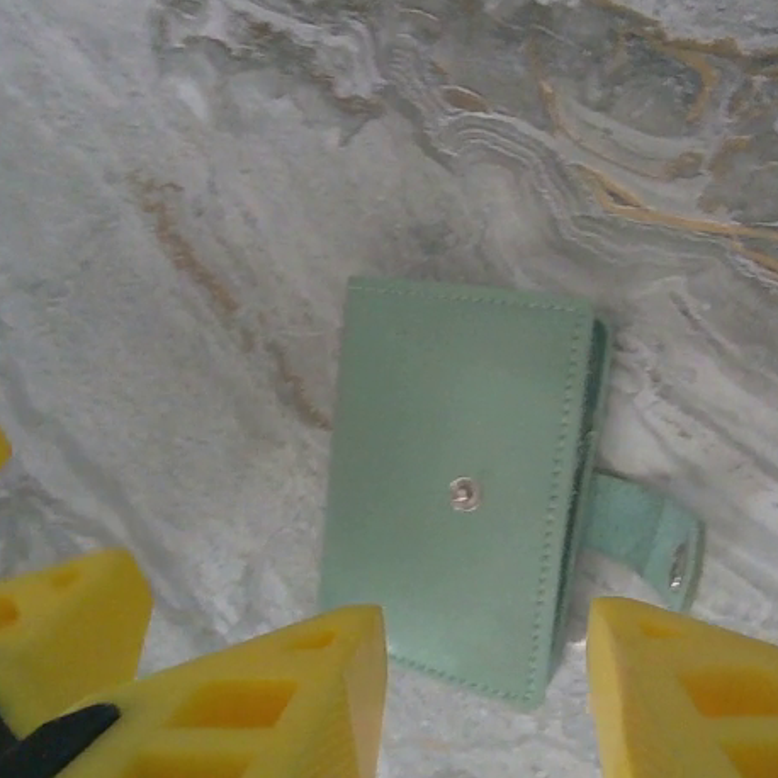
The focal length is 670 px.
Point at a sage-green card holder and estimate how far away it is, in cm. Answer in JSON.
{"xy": [464, 495], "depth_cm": 16.9}
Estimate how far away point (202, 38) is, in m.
0.226
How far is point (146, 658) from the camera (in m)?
0.256
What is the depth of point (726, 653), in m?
0.073
